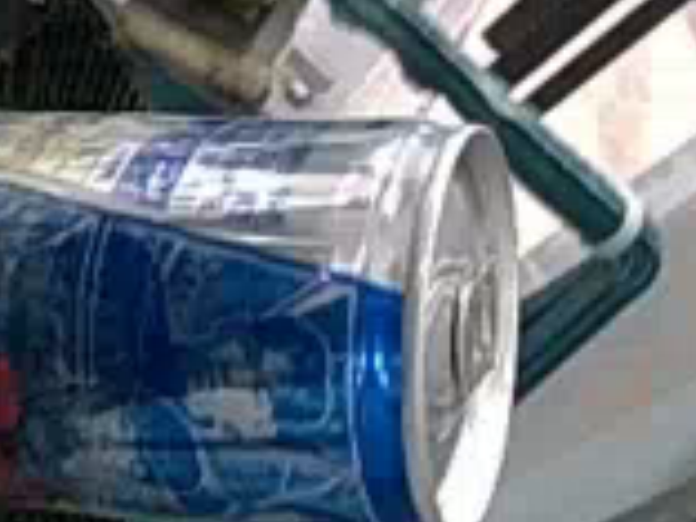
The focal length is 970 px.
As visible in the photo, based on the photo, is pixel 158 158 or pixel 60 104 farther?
pixel 60 104

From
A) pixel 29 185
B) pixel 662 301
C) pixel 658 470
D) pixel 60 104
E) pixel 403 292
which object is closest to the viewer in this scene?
pixel 403 292

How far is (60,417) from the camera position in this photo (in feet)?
0.403

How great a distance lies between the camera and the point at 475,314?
13.2 cm

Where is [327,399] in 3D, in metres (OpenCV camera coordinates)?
(-0.002, 0.015, 0.109)

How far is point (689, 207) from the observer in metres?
0.248

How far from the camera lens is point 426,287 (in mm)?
113

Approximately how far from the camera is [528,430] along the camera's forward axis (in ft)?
0.984

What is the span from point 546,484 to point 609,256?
108mm

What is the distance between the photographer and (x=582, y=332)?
0.792ft

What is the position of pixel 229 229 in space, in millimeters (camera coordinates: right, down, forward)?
(-13, -4, 116)

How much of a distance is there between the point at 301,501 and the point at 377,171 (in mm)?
41

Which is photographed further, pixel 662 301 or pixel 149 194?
pixel 662 301

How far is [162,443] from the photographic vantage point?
119mm

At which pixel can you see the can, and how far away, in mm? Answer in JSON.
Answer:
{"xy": [158, 319], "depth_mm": 116}

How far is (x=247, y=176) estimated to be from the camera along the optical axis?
0.400ft

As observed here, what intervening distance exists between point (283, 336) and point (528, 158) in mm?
125

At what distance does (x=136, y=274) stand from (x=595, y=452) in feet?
0.700
